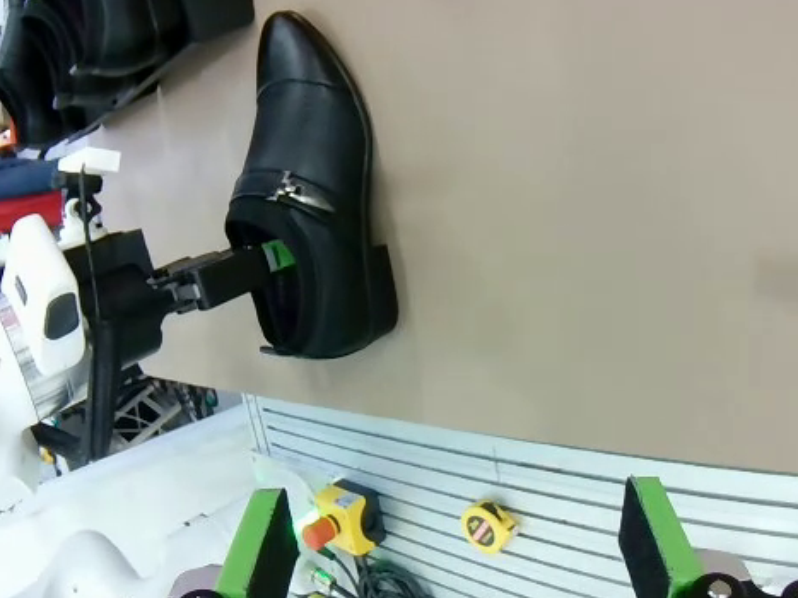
Could you tell me whether the shoe at 301,197 would fit into a gap 4 cm wide?

no

How far off is the shoe at 301,197 from whoever took this picture? In centimeters, please.

roughly 41.6 cm

